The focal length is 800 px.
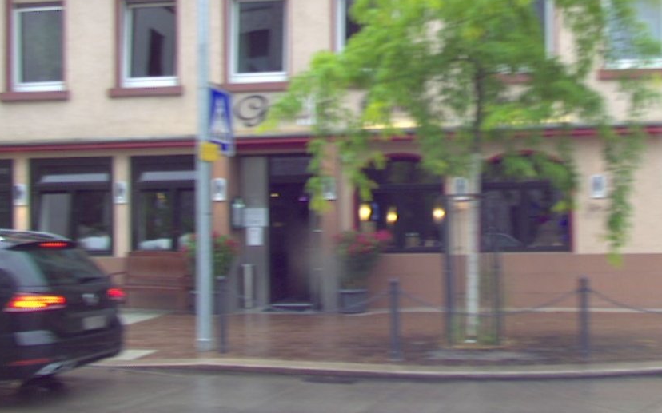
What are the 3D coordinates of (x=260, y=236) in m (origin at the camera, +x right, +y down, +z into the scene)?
(-1.18, 0.50, 13.80)

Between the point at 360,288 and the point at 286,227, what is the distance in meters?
3.45

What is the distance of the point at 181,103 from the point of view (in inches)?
535

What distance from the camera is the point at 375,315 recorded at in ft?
41.7

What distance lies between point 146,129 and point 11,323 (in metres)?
7.51

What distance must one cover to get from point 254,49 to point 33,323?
939 cm

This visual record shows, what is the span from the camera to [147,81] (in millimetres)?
13996

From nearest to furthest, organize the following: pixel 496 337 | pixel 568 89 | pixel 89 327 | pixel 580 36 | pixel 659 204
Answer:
pixel 89 327
pixel 568 89
pixel 496 337
pixel 580 36
pixel 659 204

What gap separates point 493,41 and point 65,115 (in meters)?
8.51

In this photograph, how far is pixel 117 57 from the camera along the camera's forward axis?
14.0 m

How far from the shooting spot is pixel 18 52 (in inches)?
573

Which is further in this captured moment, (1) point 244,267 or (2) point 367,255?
(1) point 244,267

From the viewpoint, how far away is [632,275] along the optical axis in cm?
1207

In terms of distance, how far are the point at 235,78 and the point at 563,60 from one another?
6.24 meters

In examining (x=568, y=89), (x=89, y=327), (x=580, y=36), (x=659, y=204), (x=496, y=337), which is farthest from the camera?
(x=659, y=204)

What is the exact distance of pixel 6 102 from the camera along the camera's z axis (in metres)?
14.3

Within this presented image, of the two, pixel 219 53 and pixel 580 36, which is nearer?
pixel 580 36

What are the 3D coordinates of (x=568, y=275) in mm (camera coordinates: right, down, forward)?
(3742, 1058, 12258)

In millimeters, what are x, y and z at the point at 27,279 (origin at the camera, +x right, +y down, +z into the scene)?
(-2385, 563, 6559)

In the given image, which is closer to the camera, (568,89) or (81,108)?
(568,89)

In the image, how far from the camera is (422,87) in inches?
377

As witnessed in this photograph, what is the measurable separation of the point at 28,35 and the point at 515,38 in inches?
382

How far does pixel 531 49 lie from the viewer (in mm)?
8248
